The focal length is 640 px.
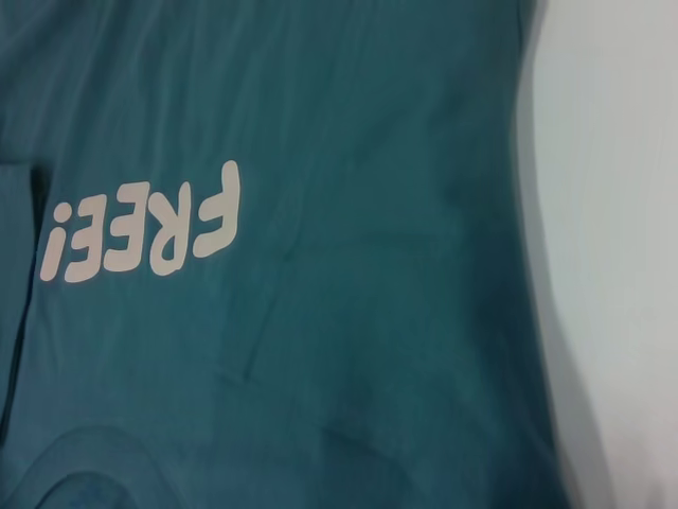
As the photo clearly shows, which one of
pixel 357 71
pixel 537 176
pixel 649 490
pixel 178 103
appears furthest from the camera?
pixel 178 103

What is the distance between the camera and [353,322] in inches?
10.19

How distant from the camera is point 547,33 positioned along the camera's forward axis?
24.1 centimetres

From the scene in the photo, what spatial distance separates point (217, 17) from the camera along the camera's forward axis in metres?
0.366

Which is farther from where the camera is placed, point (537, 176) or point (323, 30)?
point (323, 30)

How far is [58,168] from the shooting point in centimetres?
43.0

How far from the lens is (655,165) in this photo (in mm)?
208

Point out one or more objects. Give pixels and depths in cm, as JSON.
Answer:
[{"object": "shirt", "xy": [371, 127], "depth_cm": 27.7}]

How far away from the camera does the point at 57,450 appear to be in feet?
1.189

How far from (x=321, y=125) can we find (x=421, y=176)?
0.221 feet

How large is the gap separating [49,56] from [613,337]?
0.440m

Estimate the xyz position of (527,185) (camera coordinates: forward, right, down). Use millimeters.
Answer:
(233, 66, -26)

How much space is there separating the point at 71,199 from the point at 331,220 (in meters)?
0.217

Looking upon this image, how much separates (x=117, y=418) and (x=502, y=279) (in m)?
0.220

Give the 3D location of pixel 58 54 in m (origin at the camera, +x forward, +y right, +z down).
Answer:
(0.469, -0.207, -0.147)

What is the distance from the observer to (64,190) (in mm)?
421

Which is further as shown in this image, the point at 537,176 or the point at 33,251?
the point at 33,251

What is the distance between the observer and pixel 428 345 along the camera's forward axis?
23.5cm
